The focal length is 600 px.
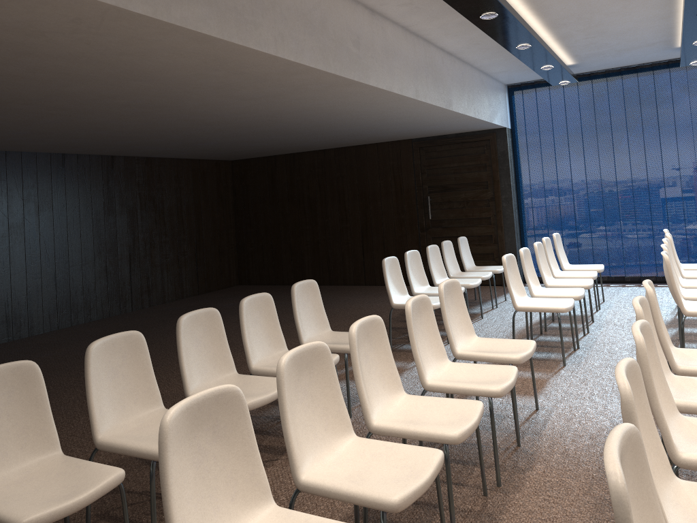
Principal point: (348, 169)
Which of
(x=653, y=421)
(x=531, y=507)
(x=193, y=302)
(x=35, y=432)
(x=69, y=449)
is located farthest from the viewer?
(x=193, y=302)

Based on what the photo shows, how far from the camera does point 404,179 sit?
10.1 metres

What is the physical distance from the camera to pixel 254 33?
3.71 metres

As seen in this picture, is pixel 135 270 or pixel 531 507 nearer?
pixel 531 507

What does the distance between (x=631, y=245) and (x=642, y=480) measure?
7.93 meters

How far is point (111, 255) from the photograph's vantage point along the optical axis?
9.14 m

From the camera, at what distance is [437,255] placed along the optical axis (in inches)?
282

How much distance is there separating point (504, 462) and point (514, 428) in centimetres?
50

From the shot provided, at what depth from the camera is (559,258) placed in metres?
7.33

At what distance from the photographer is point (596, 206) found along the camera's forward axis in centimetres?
886

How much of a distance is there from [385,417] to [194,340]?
4.32 ft

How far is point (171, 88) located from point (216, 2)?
1.44m

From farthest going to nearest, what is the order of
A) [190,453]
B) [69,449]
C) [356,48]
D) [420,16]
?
1. [420,16]
2. [356,48]
3. [69,449]
4. [190,453]

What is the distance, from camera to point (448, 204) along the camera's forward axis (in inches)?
384

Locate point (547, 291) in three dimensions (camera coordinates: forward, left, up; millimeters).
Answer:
(5904, -1971, -1205)

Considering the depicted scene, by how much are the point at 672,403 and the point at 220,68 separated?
10.6ft

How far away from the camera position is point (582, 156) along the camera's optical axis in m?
8.97

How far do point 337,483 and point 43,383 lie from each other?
1.40 meters

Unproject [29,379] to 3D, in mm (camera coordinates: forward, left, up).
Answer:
(2589, 1384, -912)

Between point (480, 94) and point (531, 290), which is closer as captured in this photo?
point (531, 290)

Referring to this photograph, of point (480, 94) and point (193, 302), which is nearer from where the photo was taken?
point (480, 94)

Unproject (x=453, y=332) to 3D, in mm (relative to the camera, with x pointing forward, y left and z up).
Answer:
(3967, -699, -1086)

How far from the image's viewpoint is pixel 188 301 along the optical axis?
1005 centimetres
